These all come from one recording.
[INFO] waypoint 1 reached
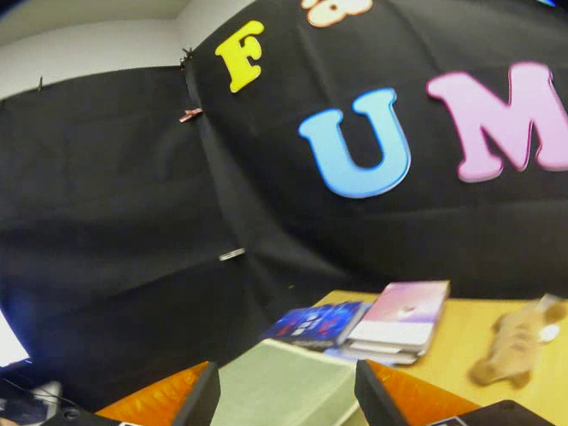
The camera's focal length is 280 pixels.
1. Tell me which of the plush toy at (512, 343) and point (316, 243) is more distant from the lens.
Point (316, 243)
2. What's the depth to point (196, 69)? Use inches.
49.5 inches
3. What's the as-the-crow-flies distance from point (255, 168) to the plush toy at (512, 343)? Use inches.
42.3 inches
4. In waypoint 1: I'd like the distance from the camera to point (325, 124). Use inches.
33.2 inches
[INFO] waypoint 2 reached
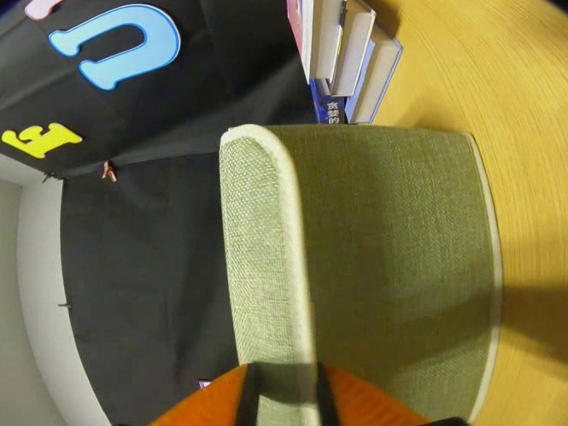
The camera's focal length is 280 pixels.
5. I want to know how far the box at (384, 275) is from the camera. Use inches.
5.5 inches
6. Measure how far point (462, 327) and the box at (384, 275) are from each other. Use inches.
2.9 inches
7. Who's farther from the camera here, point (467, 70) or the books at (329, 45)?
The books at (329, 45)
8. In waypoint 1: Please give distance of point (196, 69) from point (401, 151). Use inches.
46.5 inches
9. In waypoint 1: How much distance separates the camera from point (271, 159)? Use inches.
41.7 inches
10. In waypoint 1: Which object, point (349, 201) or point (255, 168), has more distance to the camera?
Point (255, 168)
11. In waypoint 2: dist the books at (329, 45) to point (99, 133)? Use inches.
42.4 inches
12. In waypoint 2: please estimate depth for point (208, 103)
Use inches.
36.0 inches
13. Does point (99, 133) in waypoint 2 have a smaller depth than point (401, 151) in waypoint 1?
No
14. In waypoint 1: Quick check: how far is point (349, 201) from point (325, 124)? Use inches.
11.3 inches
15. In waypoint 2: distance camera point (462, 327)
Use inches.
5.5 inches
